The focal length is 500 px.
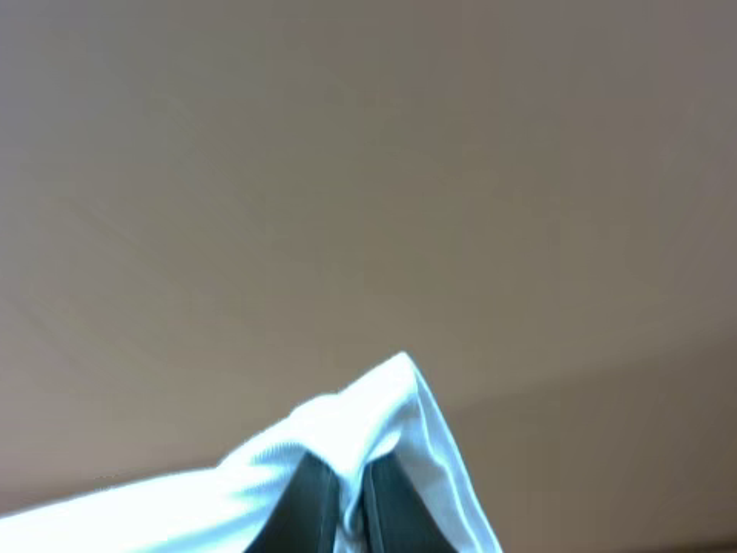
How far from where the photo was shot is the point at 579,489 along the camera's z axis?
1.237ft

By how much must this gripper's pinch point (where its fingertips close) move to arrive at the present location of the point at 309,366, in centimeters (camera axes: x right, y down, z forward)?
(-3.6, 2.2, 22.0)

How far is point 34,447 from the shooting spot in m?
0.33

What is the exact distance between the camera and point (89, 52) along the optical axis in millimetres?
242

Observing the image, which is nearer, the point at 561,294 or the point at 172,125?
the point at 172,125

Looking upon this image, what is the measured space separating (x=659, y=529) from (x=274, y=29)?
452mm

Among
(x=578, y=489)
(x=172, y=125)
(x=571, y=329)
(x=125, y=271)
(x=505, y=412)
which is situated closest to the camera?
(x=172, y=125)

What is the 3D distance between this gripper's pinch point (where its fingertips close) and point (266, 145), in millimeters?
201

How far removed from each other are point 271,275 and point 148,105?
0.360 feet

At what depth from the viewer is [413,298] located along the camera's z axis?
0.995ft

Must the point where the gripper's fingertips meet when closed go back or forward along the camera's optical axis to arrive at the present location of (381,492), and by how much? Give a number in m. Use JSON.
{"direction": "back", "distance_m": 0.026}

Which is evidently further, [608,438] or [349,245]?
[608,438]

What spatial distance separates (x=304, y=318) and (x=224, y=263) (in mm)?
58

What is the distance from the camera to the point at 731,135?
0.27 m

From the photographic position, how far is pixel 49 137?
0.834 feet

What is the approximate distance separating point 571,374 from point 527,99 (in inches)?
7.12

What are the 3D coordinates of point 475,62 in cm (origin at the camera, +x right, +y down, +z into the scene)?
(5.4, -10.8, 25.0)

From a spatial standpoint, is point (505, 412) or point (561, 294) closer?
point (561, 294)

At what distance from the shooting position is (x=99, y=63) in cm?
24.3

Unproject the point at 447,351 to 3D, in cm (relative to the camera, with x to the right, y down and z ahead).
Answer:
(5.1, 4.8, 32.1)

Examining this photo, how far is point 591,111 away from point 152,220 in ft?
0.80

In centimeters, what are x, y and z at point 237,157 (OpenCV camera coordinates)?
(-6.9, -6.3, 26.1)

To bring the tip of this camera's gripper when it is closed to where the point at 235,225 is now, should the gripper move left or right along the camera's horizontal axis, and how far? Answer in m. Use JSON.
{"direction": "left", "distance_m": 0.071}

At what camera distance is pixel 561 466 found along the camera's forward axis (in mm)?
366

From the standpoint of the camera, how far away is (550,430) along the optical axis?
35.3 cm

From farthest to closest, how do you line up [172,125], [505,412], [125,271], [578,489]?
[578,489] → [505,412] → [125,271] → [172,125]

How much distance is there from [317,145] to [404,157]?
0.05m
